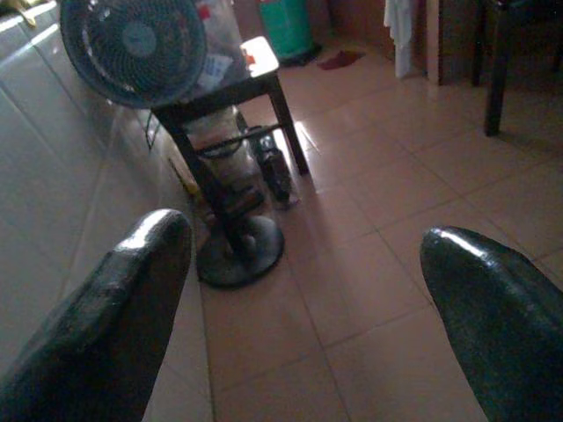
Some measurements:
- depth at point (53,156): 55.5 centimetres
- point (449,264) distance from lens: 8.8 centimetres
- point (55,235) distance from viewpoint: 48.2 centimetres
